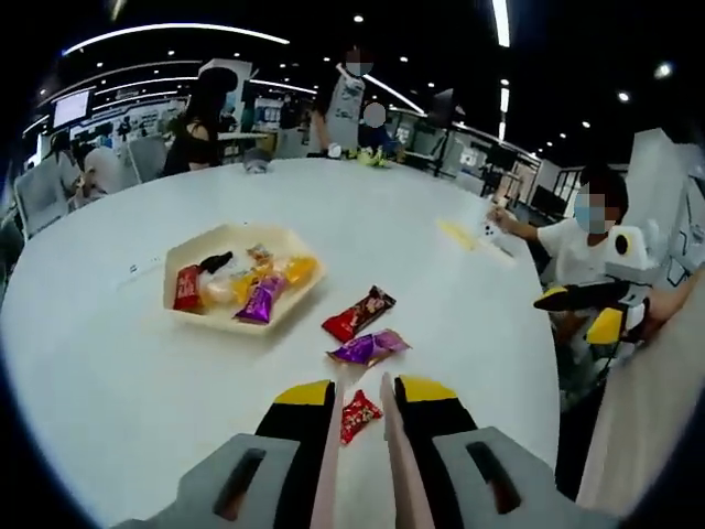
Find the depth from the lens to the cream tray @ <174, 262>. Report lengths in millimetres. about 237 mm
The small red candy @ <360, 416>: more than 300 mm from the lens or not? no
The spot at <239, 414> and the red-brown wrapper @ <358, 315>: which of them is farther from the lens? the red-brown wrapper @ <358, 315>
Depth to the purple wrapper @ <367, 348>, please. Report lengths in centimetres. about 21.5 cm
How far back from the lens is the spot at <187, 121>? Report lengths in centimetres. about 60.8 cm
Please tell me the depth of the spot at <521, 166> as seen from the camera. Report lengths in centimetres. about 444.5 cm
